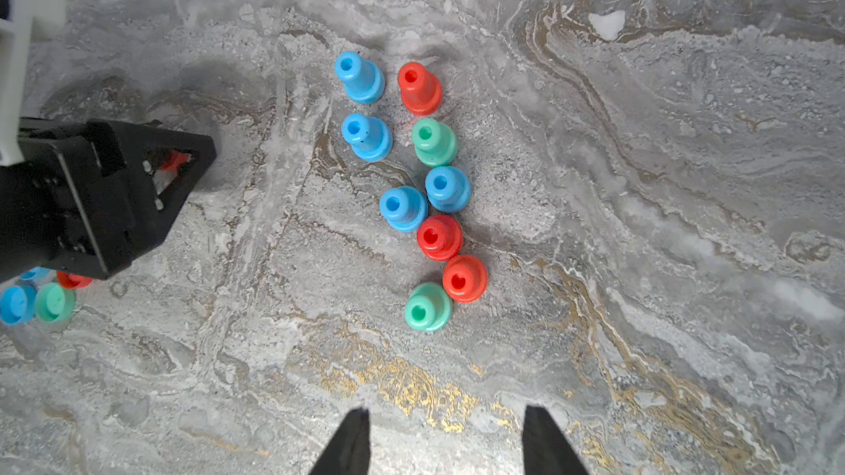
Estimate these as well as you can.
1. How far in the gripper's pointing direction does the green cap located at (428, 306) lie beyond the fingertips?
11.2 cm
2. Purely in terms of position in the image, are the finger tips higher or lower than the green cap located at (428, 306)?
Lower
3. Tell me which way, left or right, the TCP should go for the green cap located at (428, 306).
Left
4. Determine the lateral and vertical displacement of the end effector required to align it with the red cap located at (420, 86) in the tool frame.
Left: 1.9 cm / up: 3.4 cm
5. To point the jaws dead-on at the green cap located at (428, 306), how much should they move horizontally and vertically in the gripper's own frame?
Left: 1.3 cm / down: 6.0 cm
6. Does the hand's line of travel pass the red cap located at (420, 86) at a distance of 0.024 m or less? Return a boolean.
False
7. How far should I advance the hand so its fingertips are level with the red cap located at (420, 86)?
17.7 cm
